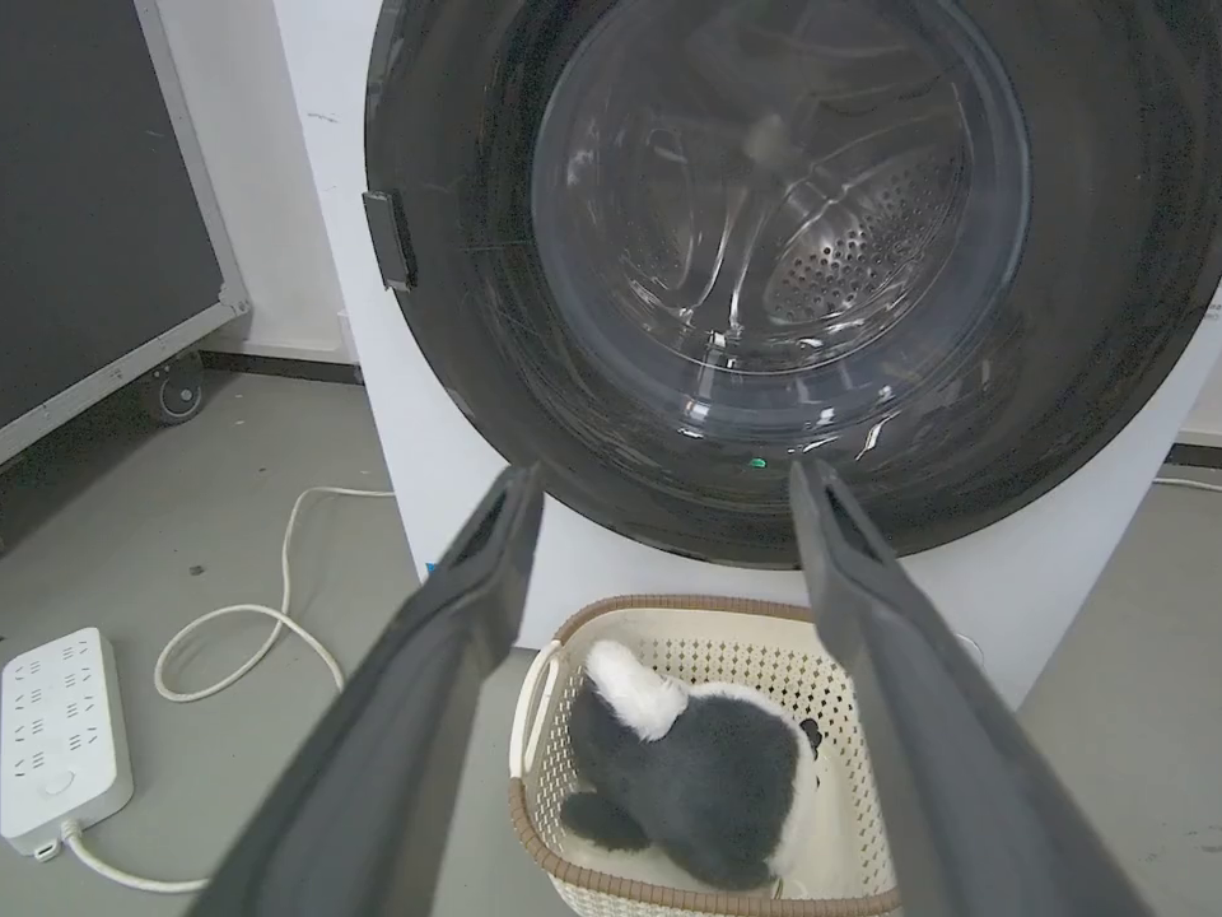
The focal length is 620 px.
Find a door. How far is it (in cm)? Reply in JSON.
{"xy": [1122, 256], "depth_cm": 32.4}
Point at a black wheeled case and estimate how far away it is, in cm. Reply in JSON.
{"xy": [28, 229], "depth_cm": 74.9}
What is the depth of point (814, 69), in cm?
35.3
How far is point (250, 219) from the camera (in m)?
1.037
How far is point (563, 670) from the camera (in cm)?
52.5
